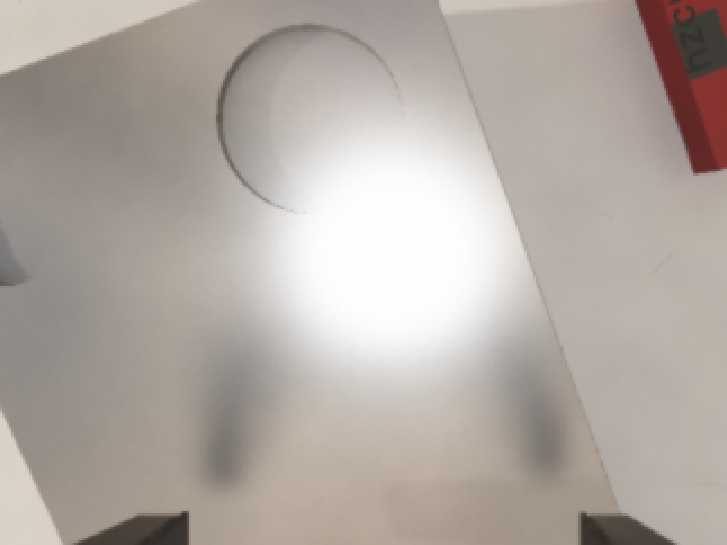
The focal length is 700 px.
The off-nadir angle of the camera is 6 deg.
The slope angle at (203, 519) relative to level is 0 deg.
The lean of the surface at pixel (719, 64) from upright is 90 deg.
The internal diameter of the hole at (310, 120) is 4 centimeters.
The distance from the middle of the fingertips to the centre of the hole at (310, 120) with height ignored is 8 centimeters.
